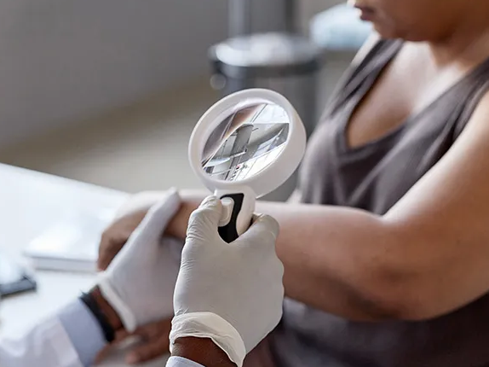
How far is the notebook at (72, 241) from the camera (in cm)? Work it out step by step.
Edges: (24, 255), (111, 213)
Real size: about 14.3 cm
Size in the image = sqrt((111 - 24)^2 + (255 - 213)^2) = 97 px
Focal length: about 880 px
Distance = focal length * real size / size in the image = 880 * 14.3 / 97 = 129.7 cm
